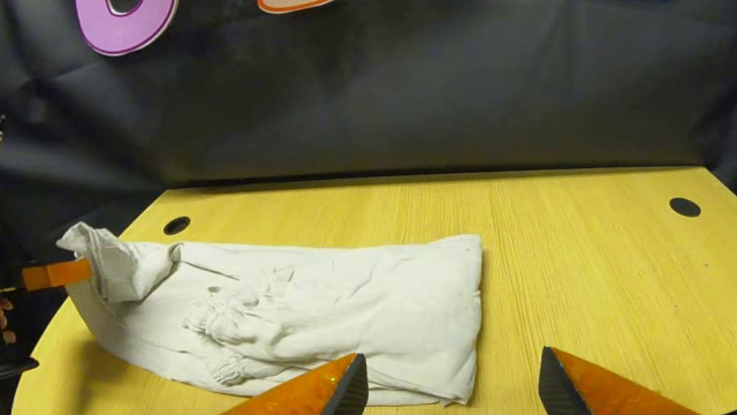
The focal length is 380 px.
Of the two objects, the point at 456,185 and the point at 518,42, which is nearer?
the point at 518,42

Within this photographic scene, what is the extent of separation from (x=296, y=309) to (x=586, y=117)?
52.0 cm

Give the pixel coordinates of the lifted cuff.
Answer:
[106, 259]

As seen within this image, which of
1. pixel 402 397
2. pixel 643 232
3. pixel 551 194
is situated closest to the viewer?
pixel 402 397

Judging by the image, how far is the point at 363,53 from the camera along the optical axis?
19.79 inches

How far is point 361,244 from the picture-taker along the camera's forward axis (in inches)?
20.62

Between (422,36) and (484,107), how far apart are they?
0.16 meters

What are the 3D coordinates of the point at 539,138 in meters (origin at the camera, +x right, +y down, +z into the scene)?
(0.272, -0.128, 0.538)

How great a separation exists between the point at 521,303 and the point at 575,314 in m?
0.06

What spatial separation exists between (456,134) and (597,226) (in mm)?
272

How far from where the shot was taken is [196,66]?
52.1 cm

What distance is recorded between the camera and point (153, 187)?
2.432 ft

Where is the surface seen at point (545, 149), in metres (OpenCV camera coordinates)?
(0.288, -0.111, 0.550)

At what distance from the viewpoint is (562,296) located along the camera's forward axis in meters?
0.36

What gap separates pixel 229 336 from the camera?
351 millimetres

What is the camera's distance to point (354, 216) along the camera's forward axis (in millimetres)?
588

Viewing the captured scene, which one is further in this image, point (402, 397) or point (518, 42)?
point (518, 42)

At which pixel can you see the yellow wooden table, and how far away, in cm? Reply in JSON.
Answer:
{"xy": [630, 300], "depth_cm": 32.1}

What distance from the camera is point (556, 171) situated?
23.18 inches
